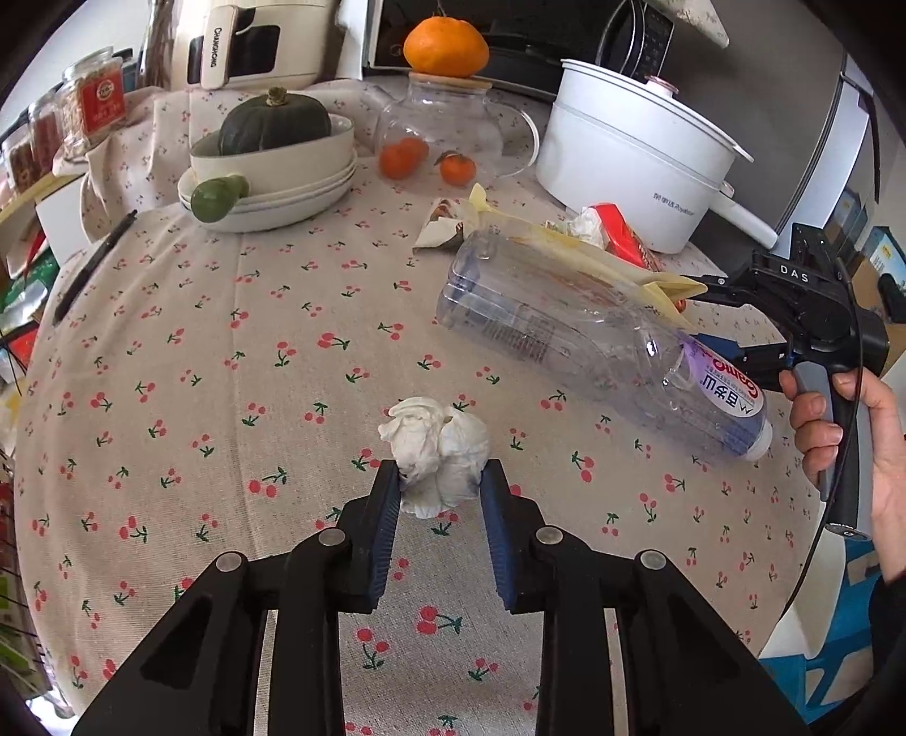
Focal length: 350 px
Query: nearer the camera? the white tissue located at [441, 448] or the green squash located at [278, 118]
A) the green squash B) the white tissue
Result: B
Query: Would you mind estimating how wide the white tissue located at [441, 448] is?
A) 5.2 centimeters B) 3.3 centimeters
Result: B
